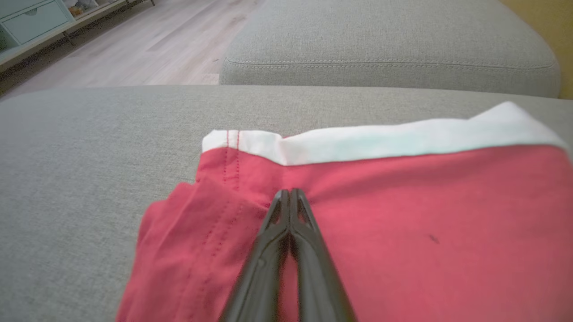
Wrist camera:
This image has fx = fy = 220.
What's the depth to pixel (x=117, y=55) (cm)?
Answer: 137.6 cm.
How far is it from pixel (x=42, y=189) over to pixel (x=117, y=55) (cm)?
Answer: 172.0 cm.
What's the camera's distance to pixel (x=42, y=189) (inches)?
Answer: 6.1 in.
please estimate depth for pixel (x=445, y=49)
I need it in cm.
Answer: 30.1 cm.
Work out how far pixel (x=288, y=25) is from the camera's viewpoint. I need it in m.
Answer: 0.374 m.
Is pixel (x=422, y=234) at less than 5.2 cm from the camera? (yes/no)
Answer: No.
